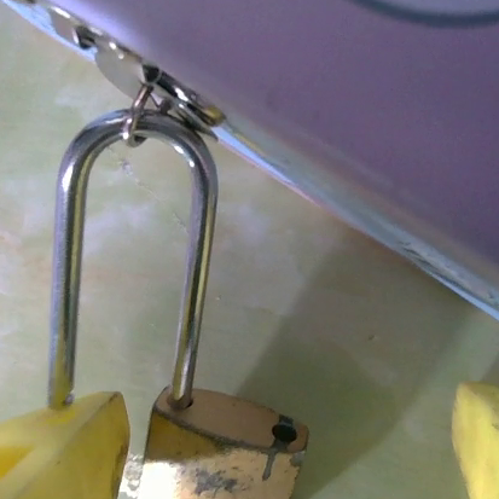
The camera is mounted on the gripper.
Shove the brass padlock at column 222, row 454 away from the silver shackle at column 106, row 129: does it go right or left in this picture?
right
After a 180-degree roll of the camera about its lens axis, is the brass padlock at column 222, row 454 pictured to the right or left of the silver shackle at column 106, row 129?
left
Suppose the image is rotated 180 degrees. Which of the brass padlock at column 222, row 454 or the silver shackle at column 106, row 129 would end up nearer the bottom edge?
the silver shackle
